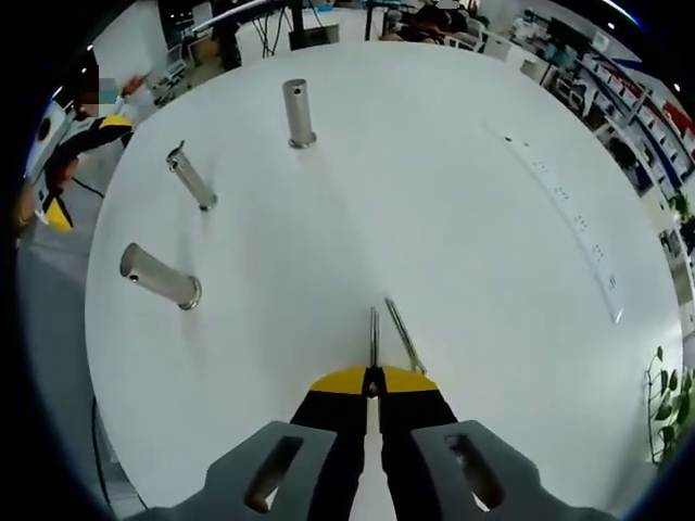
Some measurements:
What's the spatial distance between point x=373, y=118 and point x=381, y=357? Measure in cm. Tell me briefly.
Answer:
Roughly 23.1 centimeters.
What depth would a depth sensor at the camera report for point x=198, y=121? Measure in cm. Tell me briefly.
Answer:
Estimated at 21.8 centimeters.
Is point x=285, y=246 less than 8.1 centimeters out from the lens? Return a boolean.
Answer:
False
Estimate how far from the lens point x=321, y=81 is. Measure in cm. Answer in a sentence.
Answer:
It's roughly 25.4 centimeters from the lens.
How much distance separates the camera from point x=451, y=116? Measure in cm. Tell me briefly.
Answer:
Maybe 23.3 centimeters.
